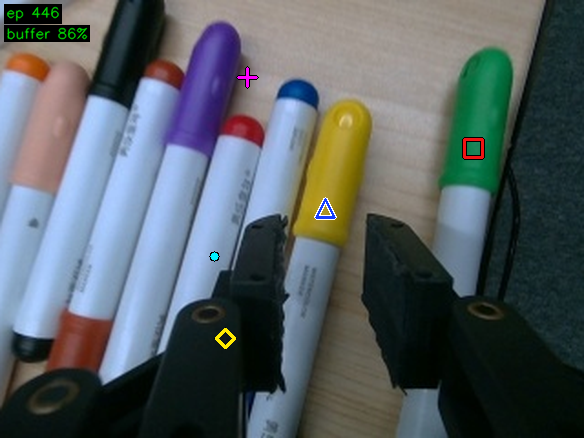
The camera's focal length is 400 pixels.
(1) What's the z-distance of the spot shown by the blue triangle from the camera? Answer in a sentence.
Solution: The spot shown by the blue triangle has a depth from the camera of 0.123 m.
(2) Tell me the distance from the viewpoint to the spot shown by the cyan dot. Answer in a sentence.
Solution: The estimated depth of the spot shown by the cyan dot from the camera is 0.128 m.
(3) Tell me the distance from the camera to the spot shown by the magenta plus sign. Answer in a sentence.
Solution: The camera is separated from the spot shown by the magenta plus sign by 0.148 m.
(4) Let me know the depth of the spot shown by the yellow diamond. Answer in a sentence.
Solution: The photo places the spot shown by the yellow diamond at a depth of 0.063 m.
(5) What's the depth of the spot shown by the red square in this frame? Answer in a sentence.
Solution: Judging by eye, the spot shown by the red square is 0.121 m from the camera.
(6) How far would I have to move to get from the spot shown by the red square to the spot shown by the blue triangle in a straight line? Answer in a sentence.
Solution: Going straight from the spot shown by the red square to the spot shown by the blue triangle covers 0.049 m.
